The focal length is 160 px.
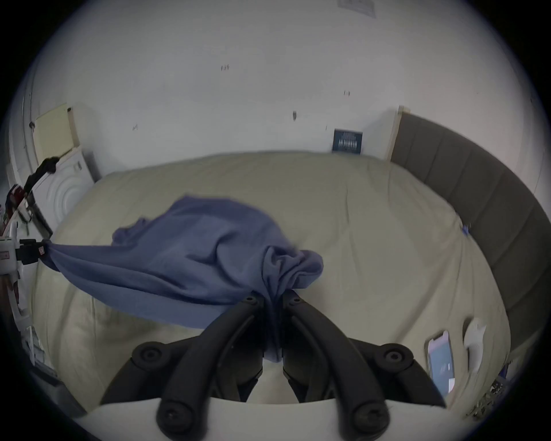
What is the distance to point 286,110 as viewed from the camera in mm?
694

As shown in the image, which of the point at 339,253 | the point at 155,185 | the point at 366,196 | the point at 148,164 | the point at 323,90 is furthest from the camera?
the point at 148,164

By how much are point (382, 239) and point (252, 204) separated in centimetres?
32.8

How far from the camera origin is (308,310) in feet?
0.255

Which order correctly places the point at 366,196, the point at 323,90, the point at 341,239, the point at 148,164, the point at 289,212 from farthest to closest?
the point at 148,164, the point at 323,90, the point at 366,196, the point at 289,212, the point at 341,239

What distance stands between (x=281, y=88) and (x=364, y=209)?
67.6cm

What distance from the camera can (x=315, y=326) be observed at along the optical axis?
0.064 m

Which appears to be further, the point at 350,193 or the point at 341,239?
the point at 350,193

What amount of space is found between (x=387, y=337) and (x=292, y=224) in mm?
291

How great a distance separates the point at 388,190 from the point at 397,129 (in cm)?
51.6

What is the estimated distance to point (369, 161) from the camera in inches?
27.07

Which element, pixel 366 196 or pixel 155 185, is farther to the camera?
pixel 155 185

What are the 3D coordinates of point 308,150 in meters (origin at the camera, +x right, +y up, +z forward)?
(0.183, 0.389, 0.831)

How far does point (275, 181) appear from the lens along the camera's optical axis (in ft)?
1.678

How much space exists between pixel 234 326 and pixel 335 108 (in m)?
0.931

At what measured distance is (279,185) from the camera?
0.491m

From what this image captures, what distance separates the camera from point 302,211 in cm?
39.2

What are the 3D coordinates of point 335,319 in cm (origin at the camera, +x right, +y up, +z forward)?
(8.9, -14.8, 20.6)

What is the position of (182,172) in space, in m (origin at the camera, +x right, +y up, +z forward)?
(-0.403, 0.209, 0.611)

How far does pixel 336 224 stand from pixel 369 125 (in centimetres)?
75.5

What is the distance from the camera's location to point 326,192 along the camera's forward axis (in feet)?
1.506

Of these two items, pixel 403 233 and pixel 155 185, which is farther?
pixel 155 185

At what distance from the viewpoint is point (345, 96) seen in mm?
623
